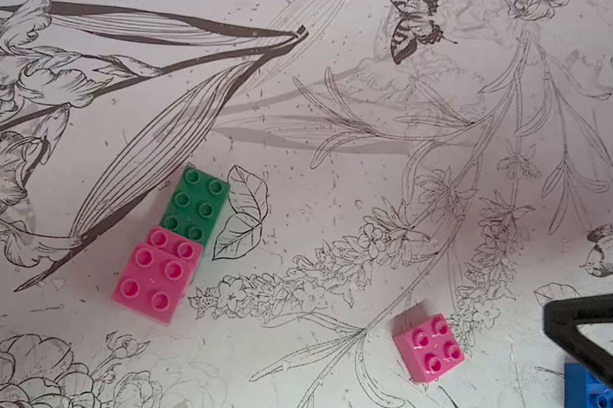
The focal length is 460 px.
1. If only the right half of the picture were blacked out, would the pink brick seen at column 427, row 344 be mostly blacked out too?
yes
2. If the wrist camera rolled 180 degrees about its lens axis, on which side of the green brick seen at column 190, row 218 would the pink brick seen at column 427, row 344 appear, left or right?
left
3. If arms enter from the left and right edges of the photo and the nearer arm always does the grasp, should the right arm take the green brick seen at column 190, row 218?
no
